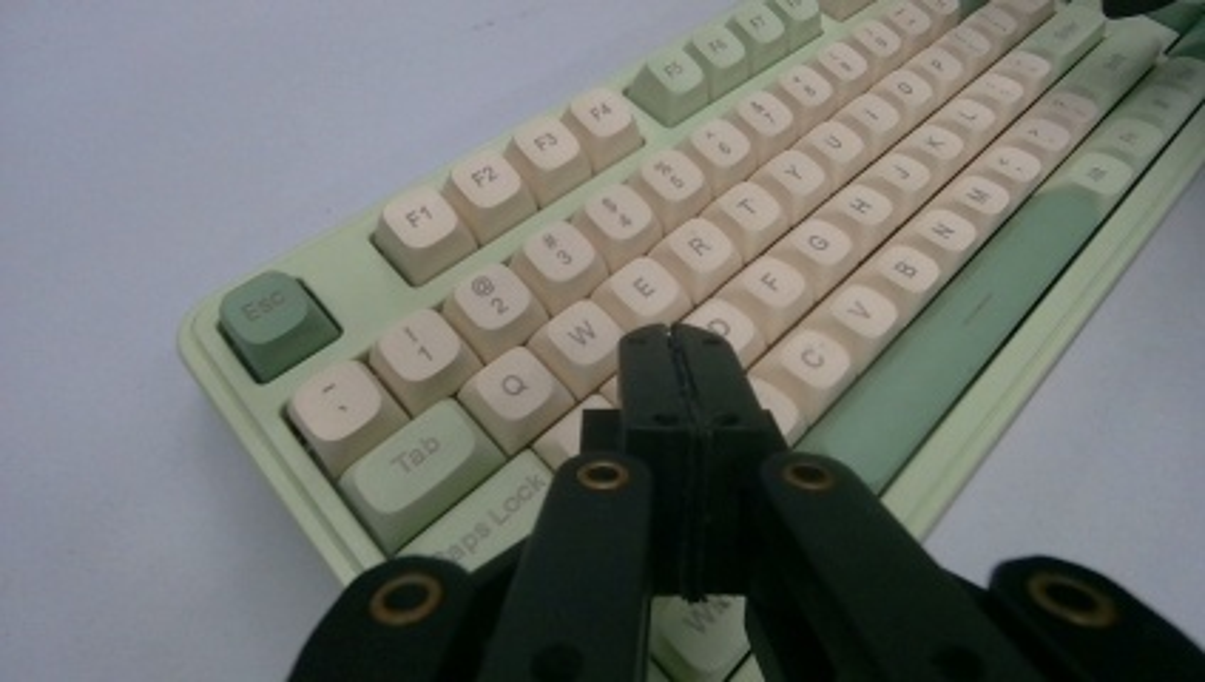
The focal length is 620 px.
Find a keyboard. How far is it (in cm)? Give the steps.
Position in the image: (868, 186)
Opposite edges: (186, 321), (1144, 241)
Size in pixels = sqrt((1144 - 186)^2 + (321 - 241)^2) = 961 px
True size: about 24.3 cm
Depth = focal length * true size / size in pixels = 620 * 24.3 / 961 = 15.7 cm
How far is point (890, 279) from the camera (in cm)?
14.7
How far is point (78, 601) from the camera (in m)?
0.131
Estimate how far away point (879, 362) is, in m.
0.139
